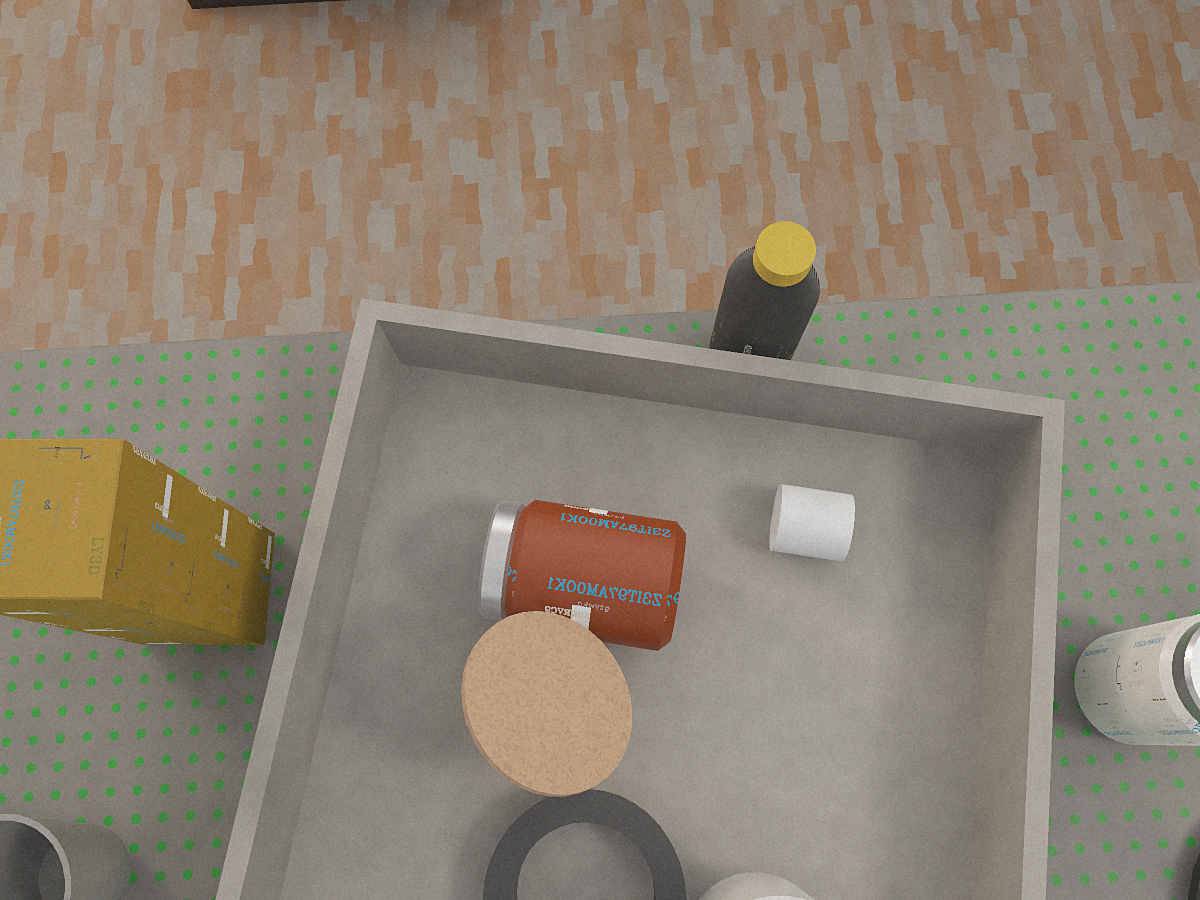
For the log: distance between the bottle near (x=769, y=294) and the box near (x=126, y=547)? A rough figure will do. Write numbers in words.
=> three hundred twenty-nine millimetres
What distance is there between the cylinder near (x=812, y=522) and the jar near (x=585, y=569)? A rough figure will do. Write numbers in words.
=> one hundred thirty-seven millimetres
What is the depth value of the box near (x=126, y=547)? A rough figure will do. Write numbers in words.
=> four hundred thirty-six millimetres
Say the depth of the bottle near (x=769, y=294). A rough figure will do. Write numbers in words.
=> five hundred thirty-four millimetres
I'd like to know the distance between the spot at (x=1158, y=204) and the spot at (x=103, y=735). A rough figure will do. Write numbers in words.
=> one thousand seven hundred thirty-nine millimetres
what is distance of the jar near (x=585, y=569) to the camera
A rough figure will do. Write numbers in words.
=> five hundred forty-five millimetres
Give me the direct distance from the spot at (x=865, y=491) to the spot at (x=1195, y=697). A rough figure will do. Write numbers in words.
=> two hundred nine millimetres
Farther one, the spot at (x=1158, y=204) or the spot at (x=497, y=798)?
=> the spot at (x=1158, y=204)
